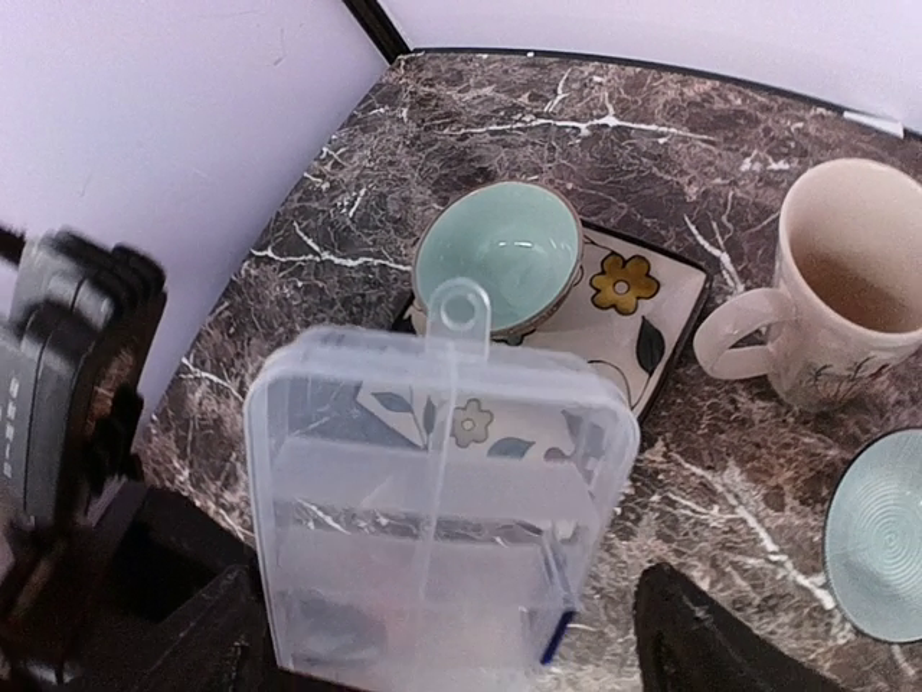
To place the pale green bowl seen at (510,237) at the tall patterned mug seen at (859,309), the robot would have to move it horizontally to the right in the image.
best vertical move in the frame to get away from the tall patterned mug seen at (859,309): down
